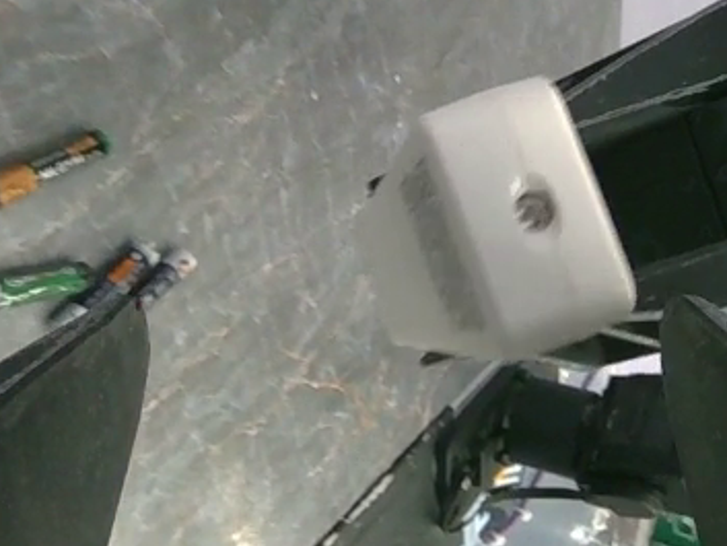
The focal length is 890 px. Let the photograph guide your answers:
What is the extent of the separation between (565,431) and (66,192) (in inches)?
16.11

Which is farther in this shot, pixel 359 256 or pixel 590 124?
pixel 359 256

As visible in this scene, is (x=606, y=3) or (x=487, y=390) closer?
(x=487, y=390)

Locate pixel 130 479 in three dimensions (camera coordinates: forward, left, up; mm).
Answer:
(335, 84, -74)

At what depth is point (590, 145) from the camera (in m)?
0.23

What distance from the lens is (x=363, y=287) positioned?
1.480 feet

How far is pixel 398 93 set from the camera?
447 mm

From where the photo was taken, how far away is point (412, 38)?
450mm

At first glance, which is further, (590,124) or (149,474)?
(149,474)

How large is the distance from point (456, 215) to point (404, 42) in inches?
13.51

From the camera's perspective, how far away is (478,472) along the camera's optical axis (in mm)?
597

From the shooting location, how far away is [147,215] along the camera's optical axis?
1.037ft

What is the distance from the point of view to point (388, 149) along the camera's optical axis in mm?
449

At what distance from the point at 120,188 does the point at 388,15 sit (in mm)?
182

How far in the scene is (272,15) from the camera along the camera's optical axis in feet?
1.15

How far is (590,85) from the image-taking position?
214mm

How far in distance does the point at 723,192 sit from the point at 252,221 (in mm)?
199

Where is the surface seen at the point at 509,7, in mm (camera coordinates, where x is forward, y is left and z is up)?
(546, -92, 167)

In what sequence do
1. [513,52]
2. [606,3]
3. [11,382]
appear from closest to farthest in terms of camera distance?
[11,382] → [513,52] → [606,3]

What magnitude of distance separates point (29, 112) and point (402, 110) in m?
0.23

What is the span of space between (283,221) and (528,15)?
0.28m

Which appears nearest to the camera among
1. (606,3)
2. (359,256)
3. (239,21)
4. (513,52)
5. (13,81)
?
(13,81)

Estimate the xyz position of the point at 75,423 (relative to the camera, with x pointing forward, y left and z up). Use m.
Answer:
(0.119, 0.037, -0.019)
